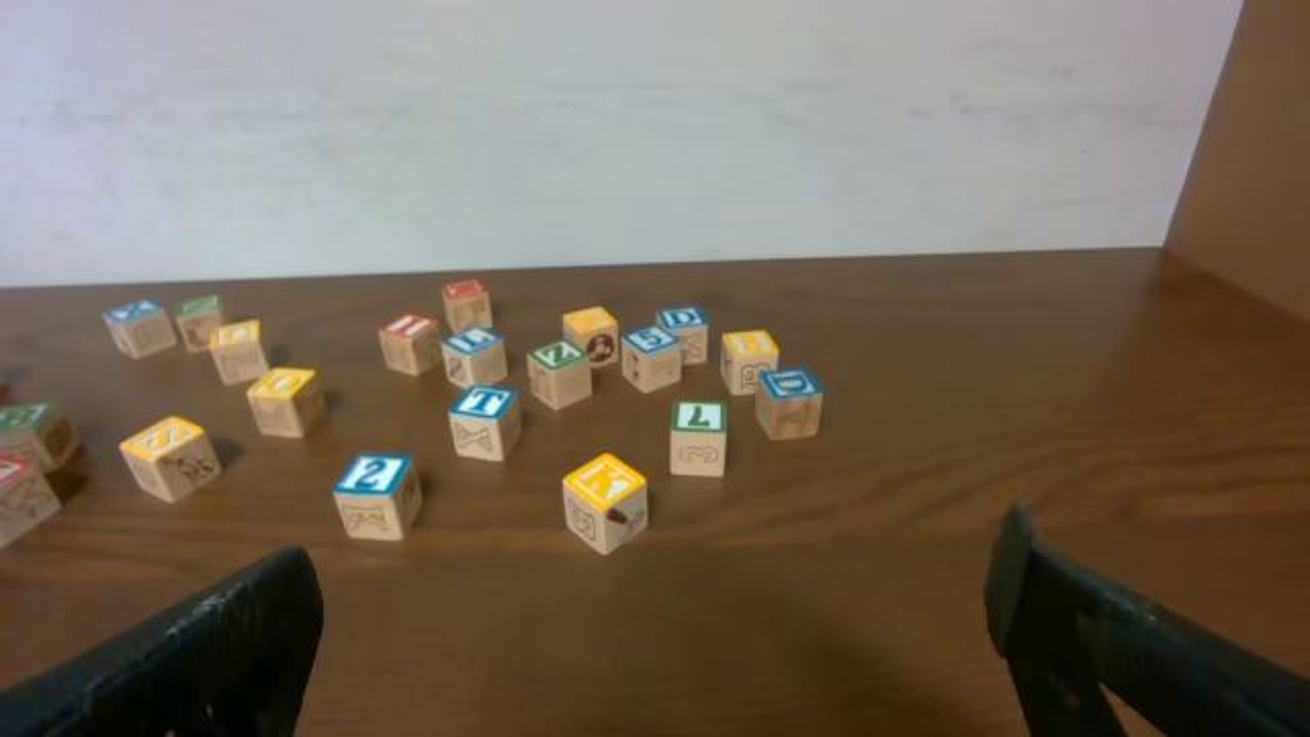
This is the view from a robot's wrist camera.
(1) Would a ruler show the plain yellow-faced cube at (748, 357) as wider than 2 centimetres?
a: No
b: Yes
Solution: b: Yes
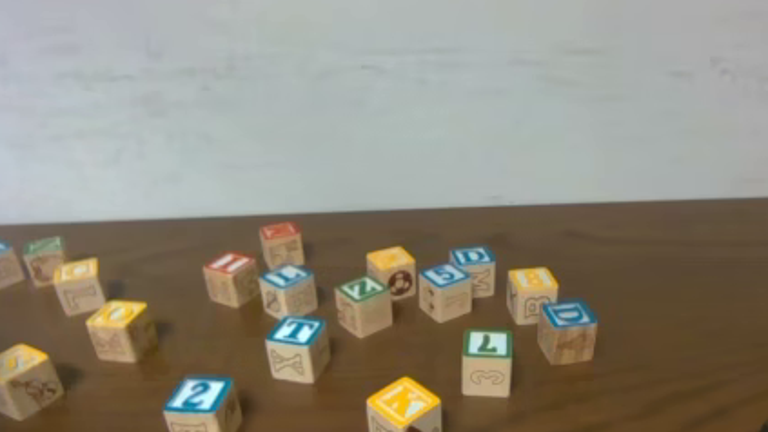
(2) Would a ruler show the yellow cube at (531, 291) as wider than 1 centimetre?
a: No
b: Yes
Solution: b: Yes
